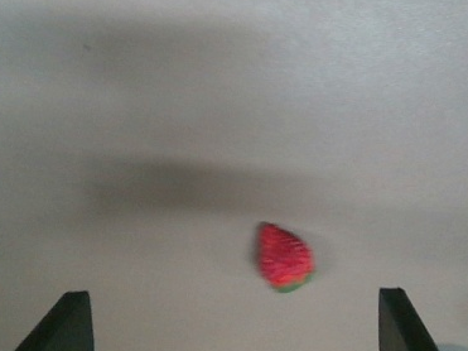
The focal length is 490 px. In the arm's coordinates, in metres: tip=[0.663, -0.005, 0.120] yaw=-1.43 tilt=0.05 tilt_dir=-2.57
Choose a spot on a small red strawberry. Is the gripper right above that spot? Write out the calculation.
Small red strawberry: at (285, 261)
Spot straight below the gripper: (243, 189)
Gap right in the picture ≈ 0.023 m
Gap up in the picture ≈ -0.036 m
Picture right, in the arm's axes = (cos(yaw), sin(yaw)) = (cos(-1.43), sin(-1.43)) = (0.140, -0.990)
Picture up, in the arm's axes = (-sin(yaw), cos(yaw)) = (0.990, 0.140)
Move = gap right * picture right + gap up * picture up = 0.023 * (0.140, -0.990) + (-0.036) * (0.990, 0.140) = (-0.032, -0.028) m
New position = tip + move = (0.663, -0.005) + (-0.032, -0.028) = (0.631, -0.033) m
Length of the move = sqrt((-0.032)^2 + (-0.028)^2) = 0.043 m
Lined up (within 0.02 m)? 0.043 >= 0.02, so no
